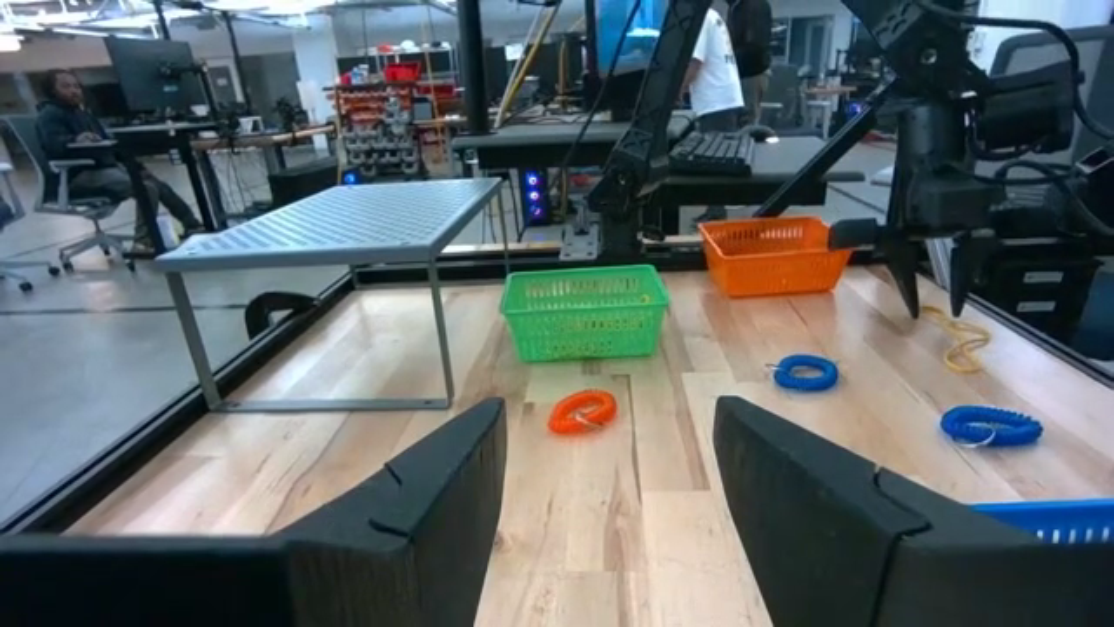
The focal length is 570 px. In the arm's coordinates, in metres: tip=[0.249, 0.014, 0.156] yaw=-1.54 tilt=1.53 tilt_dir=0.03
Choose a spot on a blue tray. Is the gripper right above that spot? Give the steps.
Blue tray: at (1066, 521)
Where the gripper would land: below the image
Gap right in the image ≈ 0.193 m
Gap up in the image ≈ 0.092 m
Image right, in the arm's axes = (cos(yaw), sin(yaw)) = (cos(-1.54), sin(-1.54)) = (0.031, -1.000)
Image up, in the arm's axes = (-sin(yaw), cos(yaw)) = (1.000, 0.031)
Move = gap right × image right + gap up × image up = 0.193 × (0.031, -1.000) + 0.092 × (1.000, 0.031) = (0.098, -0.190) m
Goal = tip + move = (0.249, 0.014) + (0.098, -0.190) = (0.347, -0.176) m
Distance to move = √(0.098² + (-0.190)²) = 0.214 m
Lined up (within 0.02 m)? 0.214 ≥ 0.02, so no
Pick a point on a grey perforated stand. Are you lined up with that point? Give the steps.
Grey perforated stand: at (392, 223)
Where the gripper would land: below the image
Gap right in the image ≈ -0.158 m
Gap up in the image ≈ 0.379 m
Image right, in the arm's axes = (cos(yaw), sin(yaw)) = (cos(-1.54), sin(-1.54)) = (0.031, -1.000)
Image up, in the arm's axes = (-sin(yaw), cos(yaw)) = (1.000, 0.031)
Move = gap right × image right + gap up × image up = -0.158 × (0.031, -1.000) + 0.379 × (1.000, 0.031) = (0.374, 0.170) m
Goal = tip + move = (0.249, 0.014) + (0.374, 0.170) = (0.623, 0.184) m
Distance to move = √(0.374² + 0.170²) = 0.411 m
Lined up (within 0.02 m)? 0.411 ≥ 0.02, so no
